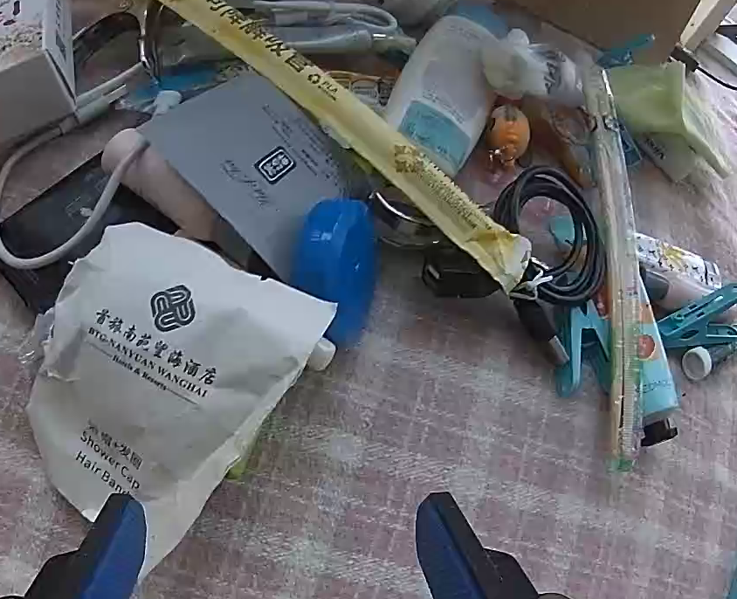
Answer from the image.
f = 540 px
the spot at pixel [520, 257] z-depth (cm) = 19.6
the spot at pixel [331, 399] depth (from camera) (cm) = 18.5
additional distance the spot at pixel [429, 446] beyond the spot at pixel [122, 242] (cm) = 3.7
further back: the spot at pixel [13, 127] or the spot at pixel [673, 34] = spot at pixel [673, 34]
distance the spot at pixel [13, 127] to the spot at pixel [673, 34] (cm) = 40.4
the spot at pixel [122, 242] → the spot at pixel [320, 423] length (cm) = 9.0
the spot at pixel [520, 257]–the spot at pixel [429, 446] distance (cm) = 7.7
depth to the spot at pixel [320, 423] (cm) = 18.1
